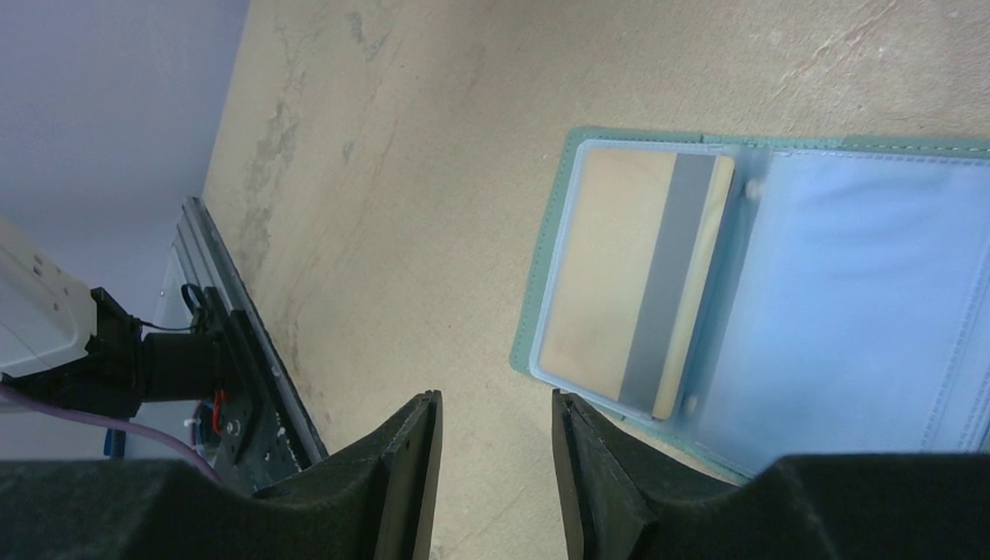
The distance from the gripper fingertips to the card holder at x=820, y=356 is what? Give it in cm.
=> 8.9 cm
